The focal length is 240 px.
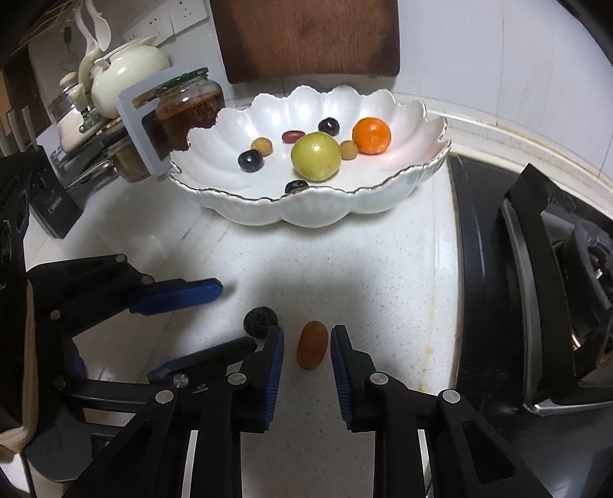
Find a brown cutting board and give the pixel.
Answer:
(307,34)

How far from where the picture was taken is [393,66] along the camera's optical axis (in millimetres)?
232

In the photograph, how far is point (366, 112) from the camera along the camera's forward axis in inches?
11.63

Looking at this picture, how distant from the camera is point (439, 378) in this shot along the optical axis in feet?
0.382

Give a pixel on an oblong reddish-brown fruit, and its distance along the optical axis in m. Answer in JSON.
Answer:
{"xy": [312, 345], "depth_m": 0.134}

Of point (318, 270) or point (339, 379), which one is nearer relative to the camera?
point (339, 379)

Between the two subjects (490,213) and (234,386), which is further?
(490,213)

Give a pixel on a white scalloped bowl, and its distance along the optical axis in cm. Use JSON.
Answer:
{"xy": [323, 212], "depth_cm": 15.7}

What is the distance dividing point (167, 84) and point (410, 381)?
0.401 metres

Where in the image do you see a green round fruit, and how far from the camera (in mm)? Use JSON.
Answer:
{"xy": [315, 156], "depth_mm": 212}

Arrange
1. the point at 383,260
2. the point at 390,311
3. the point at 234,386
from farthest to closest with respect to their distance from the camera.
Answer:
1. the point at 383,260
2. the point at 390,311
3. the point at 234,386

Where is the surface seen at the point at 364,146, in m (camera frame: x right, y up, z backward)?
(0.065, 0.117, -0.255)

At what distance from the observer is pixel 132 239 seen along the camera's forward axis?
0.832 feet

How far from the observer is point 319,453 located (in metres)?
0.100

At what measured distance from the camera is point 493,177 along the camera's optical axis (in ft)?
0.757

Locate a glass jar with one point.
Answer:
(189,109)

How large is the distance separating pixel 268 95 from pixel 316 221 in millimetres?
260

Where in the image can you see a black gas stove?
(541, 291)

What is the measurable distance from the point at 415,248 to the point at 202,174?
220mm

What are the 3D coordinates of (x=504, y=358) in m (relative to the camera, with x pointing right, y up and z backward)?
(0.131, -0.069, -0.109)

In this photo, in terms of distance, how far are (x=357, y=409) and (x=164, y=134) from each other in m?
0.425

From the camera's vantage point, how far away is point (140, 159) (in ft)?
1.110

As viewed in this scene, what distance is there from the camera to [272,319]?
15.0 cm
